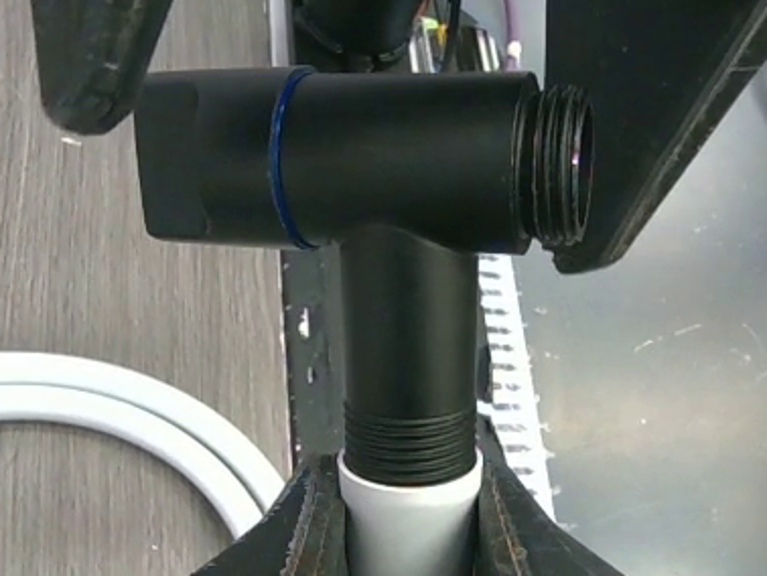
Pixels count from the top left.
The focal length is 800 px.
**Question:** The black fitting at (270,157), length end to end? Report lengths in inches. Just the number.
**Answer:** 2.4

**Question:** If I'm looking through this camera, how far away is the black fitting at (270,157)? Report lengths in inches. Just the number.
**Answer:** 4.0

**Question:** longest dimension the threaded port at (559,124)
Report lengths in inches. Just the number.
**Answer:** 0.8

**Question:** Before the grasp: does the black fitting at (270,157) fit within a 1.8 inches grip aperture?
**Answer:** yes

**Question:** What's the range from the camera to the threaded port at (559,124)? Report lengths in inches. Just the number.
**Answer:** 4.0

